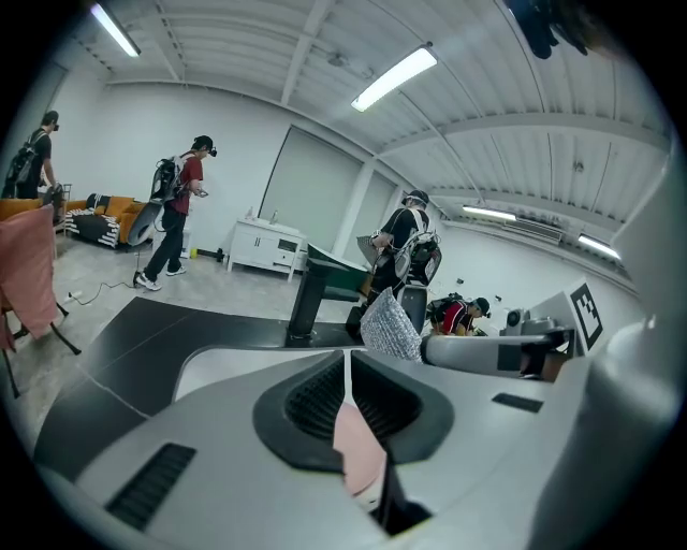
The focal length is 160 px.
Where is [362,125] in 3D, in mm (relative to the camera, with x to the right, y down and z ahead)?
(309, -2424, 2096)

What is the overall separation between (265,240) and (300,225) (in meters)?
0.849

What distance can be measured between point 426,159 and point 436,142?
0.558 m

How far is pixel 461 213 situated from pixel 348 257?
345.9 centimetres

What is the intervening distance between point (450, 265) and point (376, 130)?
3.848 metres

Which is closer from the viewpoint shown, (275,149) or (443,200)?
(275,149)

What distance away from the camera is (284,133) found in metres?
2.100

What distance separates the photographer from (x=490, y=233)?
10.815 feet

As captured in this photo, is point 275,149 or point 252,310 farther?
point 275,149

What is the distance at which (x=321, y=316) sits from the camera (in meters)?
1.918

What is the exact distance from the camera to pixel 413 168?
285.4cm

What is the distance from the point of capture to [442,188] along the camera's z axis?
10.065ft

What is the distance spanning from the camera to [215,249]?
2.224 metres

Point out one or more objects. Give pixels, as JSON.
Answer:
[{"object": "backpack", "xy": [165, 181]}]

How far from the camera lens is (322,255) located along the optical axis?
7.988ft

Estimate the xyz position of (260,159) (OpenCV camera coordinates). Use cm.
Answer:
(-132.0, -180.9, 210.1)

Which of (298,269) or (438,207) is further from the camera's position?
(438,207)

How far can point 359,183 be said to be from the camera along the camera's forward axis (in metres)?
2.912
